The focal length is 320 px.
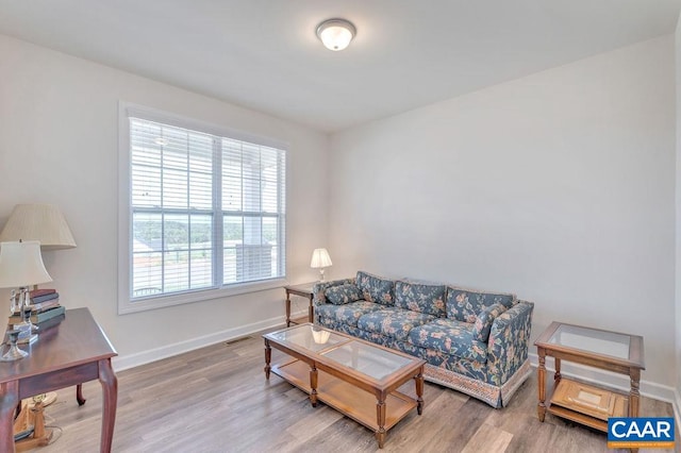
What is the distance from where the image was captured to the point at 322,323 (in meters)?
3.67

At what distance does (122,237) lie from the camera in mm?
3053

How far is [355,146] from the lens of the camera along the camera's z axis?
4.63 m

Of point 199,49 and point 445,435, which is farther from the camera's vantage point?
point 199,49

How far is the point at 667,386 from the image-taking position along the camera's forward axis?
2.44 meters

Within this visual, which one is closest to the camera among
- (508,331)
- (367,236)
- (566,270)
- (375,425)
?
(375,425)

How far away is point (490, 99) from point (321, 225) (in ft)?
9.05

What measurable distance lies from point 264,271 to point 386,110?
8.46 ft

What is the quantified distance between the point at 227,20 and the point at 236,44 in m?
0.29

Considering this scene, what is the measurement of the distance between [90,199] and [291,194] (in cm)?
223

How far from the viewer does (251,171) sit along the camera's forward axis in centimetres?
404

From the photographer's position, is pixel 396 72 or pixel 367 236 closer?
pixel 396 72

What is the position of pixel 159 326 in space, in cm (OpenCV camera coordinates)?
(-186, 103, 329)

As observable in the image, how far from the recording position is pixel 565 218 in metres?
2.87

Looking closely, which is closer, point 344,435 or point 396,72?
point 344,435

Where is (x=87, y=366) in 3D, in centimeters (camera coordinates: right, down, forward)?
(-126, 70, 160)

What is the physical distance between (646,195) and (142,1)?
3904 mm

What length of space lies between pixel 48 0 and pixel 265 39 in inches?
54.1

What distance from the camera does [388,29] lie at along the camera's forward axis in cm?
235

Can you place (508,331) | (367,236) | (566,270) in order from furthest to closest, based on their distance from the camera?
(367,236), (566,270), (508,331)

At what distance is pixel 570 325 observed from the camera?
252cm

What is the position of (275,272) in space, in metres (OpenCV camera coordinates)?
(-0.88, 0.62, 4.32)

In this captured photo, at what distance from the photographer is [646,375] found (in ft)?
8.31
